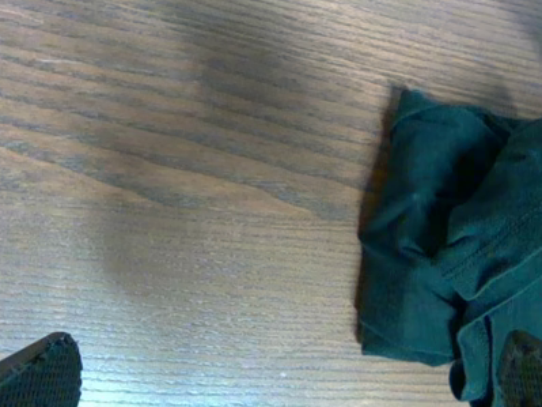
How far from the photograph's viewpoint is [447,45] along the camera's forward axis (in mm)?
284

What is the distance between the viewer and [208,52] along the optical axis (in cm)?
24.6

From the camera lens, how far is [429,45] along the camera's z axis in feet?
0.922

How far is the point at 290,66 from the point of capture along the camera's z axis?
10.07 inches

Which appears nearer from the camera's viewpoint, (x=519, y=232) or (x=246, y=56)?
(x=519, y=232)

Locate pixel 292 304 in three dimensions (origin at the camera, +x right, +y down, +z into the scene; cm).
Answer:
(1.2, 5.3, 23.5)

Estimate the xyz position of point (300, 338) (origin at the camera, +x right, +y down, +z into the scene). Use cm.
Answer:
(1.6, 7.1, 23.3)

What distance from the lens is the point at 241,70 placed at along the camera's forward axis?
9.78 inches

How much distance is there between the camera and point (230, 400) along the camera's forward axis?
0.220 metres

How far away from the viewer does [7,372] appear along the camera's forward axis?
0.248ft

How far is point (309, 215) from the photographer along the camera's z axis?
0.244 m

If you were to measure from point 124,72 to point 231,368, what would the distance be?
0.532 feet

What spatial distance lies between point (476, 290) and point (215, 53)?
0.597ft

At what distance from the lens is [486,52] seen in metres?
0.291

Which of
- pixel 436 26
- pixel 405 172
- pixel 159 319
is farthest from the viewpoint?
pixel 436 26

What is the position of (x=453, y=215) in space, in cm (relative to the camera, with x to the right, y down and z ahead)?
(8.8, 0.6, 21.2)

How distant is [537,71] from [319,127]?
169 millimetres

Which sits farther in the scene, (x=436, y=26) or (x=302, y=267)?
(x=436, y=26)

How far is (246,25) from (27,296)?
0.598ft

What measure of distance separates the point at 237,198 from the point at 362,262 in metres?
0.079

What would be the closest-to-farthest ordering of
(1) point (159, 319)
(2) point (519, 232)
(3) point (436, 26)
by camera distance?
1. (2) point (519, 232)
2. (1) point (159, 319)
3. (3) point (436, 26)

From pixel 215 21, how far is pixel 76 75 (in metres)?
0.081

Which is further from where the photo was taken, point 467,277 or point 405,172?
point 405,172
